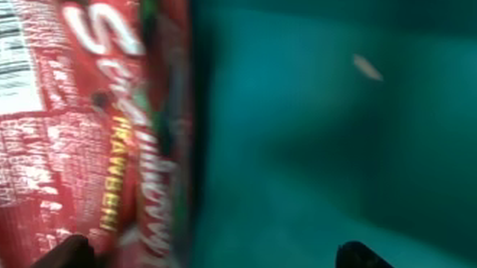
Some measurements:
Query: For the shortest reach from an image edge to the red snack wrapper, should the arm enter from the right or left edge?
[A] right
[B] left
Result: B
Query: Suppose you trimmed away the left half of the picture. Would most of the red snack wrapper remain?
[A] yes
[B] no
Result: B
